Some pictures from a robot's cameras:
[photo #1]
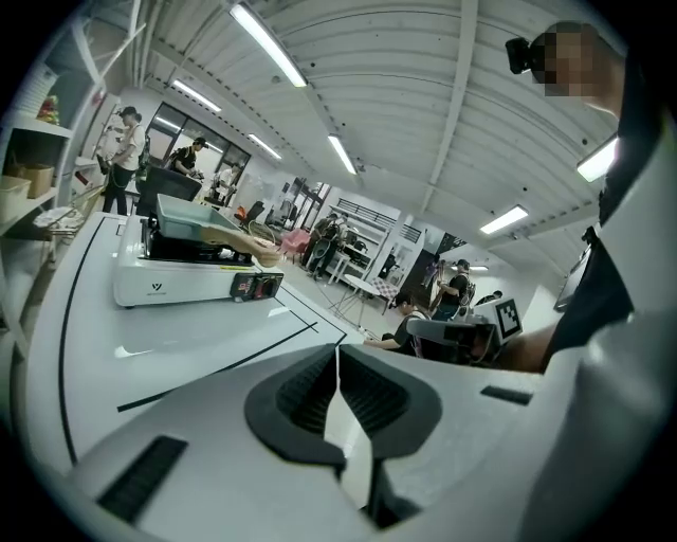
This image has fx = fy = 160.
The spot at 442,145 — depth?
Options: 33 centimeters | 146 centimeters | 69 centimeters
146 centimeters
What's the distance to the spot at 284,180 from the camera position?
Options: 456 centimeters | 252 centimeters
456 centimeters
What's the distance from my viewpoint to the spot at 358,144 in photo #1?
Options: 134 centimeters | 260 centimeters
260 centimeters
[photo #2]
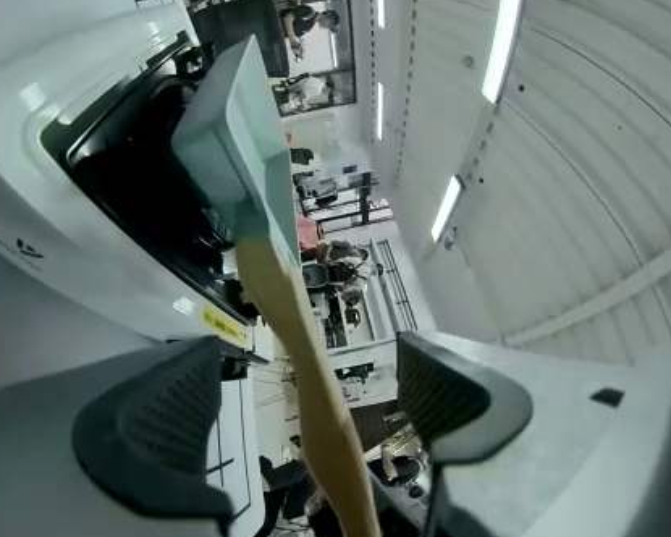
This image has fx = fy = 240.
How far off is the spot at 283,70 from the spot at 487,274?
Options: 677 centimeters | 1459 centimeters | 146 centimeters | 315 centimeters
315 centimeters
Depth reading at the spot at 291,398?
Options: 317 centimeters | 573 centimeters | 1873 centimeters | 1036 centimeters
317 centimeters
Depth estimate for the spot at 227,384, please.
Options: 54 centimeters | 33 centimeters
33 centimeters
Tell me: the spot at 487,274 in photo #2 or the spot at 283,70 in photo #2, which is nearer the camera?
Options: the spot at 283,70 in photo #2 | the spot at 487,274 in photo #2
the spot at 283,70 in photo #2
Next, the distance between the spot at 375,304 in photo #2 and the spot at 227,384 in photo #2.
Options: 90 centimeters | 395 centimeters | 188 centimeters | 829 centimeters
395 centimeters
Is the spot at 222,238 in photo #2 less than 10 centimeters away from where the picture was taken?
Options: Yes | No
No
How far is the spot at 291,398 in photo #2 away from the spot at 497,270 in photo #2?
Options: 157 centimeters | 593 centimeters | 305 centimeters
305 centimeters
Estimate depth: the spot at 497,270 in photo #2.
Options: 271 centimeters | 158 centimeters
271 centimeters
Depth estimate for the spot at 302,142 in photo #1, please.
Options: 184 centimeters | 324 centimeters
324 centimeters
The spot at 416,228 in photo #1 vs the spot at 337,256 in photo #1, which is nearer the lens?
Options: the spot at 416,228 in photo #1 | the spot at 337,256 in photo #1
the spot at 337,256 in photo #1
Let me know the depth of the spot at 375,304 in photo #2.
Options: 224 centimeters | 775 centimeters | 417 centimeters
417 centimeters
